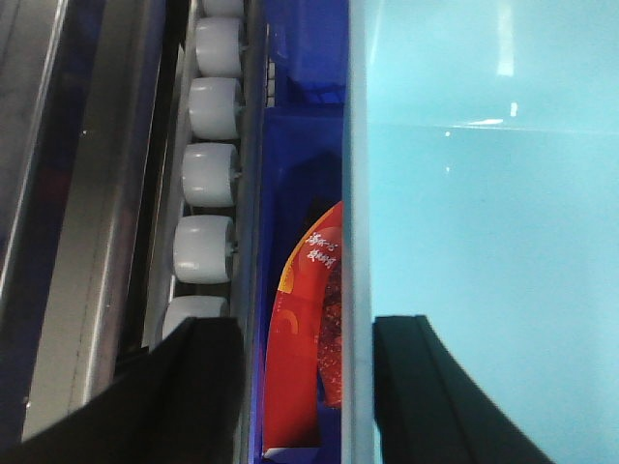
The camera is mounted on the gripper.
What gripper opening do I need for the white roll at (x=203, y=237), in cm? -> approx. 3.1cm
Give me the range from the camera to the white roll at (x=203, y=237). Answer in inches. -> approx. 9.7in
